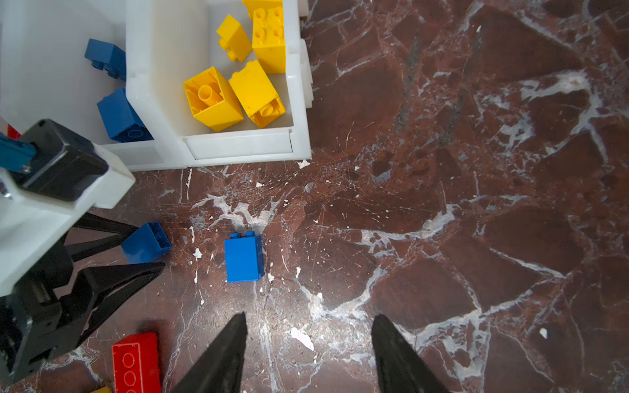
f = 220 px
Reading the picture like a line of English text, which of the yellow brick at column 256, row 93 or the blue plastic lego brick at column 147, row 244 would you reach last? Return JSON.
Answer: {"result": "the yellow brick"}
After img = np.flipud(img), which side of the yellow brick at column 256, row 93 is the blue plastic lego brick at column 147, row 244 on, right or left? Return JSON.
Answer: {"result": "left"}
